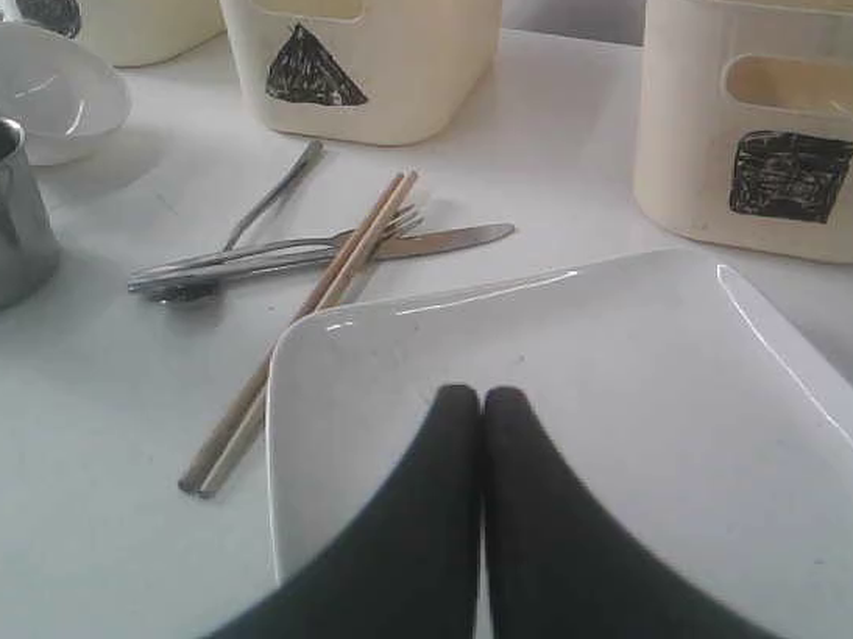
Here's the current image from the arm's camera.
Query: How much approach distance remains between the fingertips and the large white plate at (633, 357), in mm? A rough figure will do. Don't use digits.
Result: Two hundred thirty-seven millimetres
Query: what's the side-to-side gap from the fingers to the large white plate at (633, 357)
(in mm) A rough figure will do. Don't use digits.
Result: Eighty millimetres to the right
